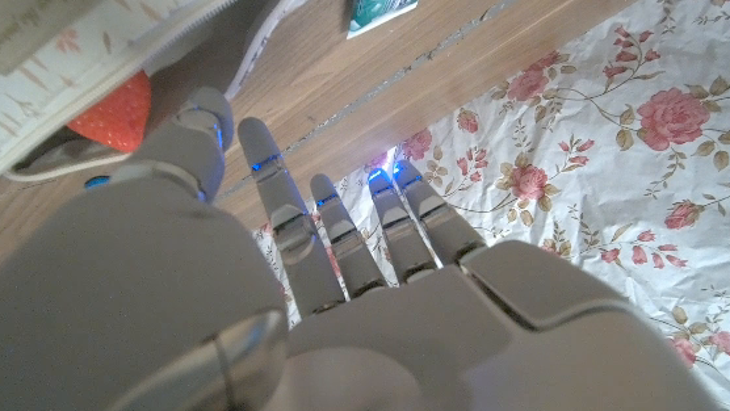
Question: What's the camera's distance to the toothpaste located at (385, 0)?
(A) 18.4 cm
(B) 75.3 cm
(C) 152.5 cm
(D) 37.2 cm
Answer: A

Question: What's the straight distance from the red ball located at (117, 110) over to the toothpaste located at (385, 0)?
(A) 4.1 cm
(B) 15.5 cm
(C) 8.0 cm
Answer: B

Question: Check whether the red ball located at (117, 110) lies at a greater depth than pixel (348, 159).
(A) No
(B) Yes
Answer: A

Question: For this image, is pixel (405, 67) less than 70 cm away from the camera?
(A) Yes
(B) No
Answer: A

